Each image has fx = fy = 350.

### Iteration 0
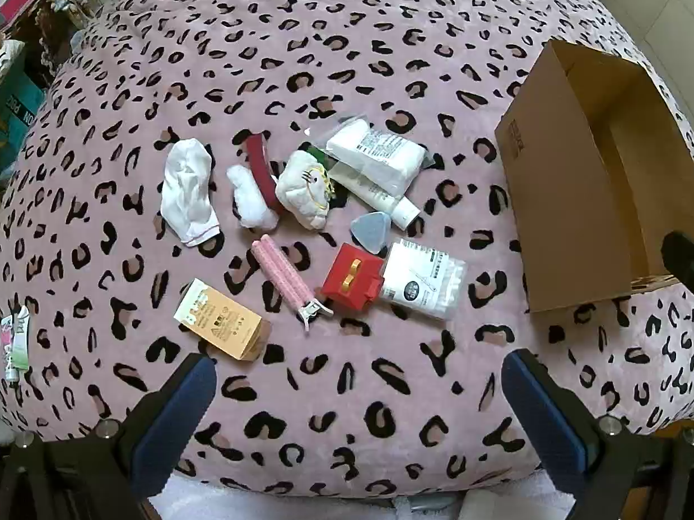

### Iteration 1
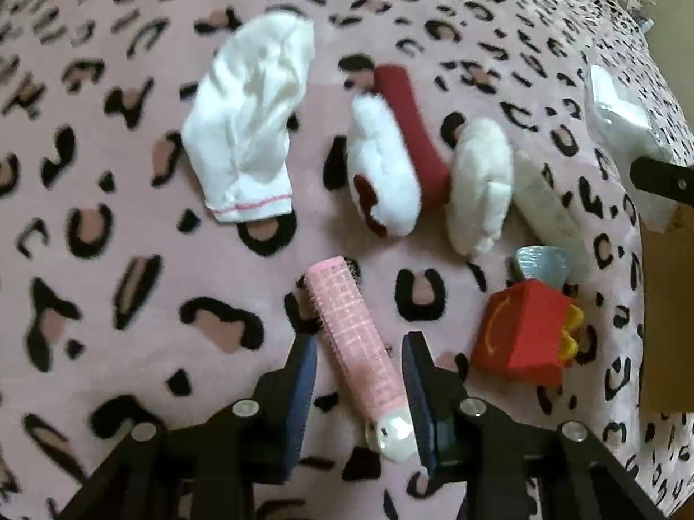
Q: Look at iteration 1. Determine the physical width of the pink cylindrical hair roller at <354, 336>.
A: 2.5 cm
